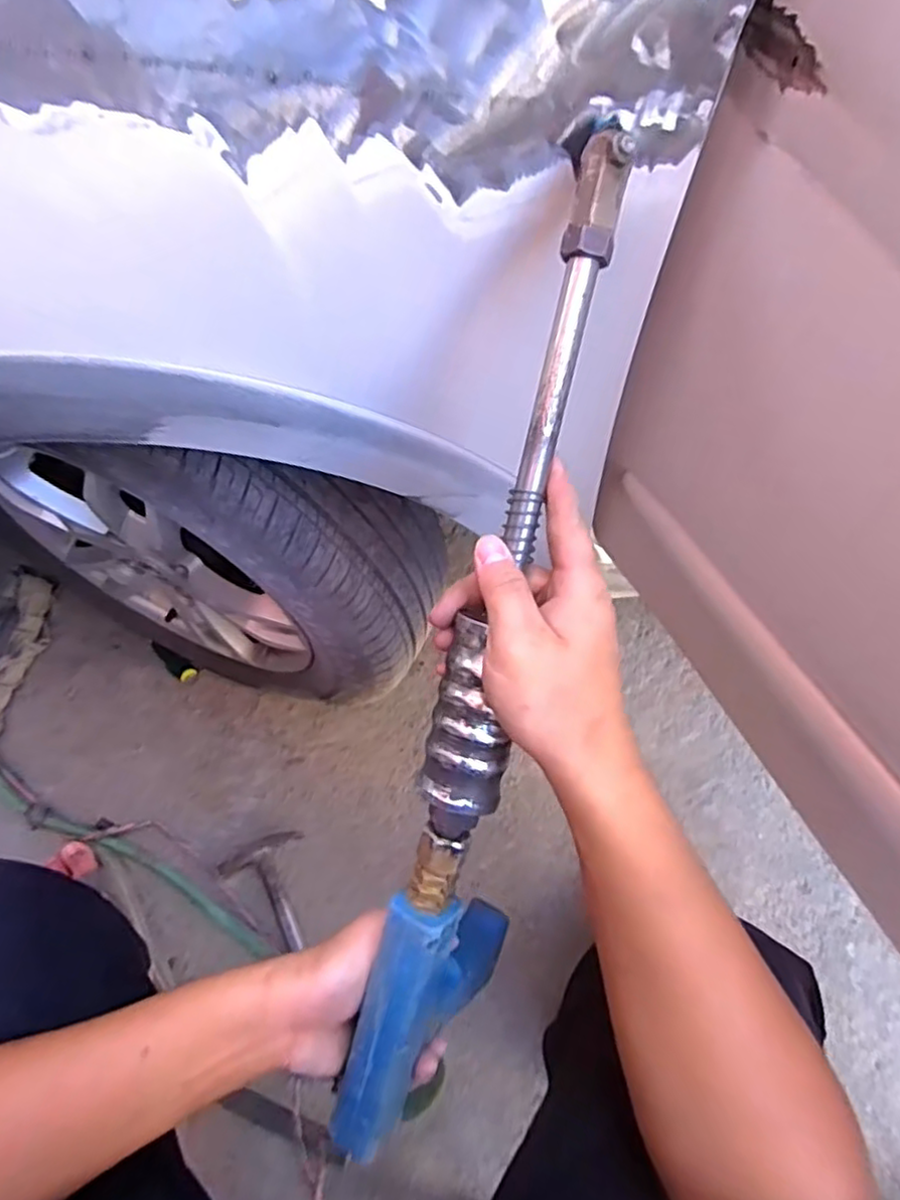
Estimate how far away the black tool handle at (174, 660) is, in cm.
103.4
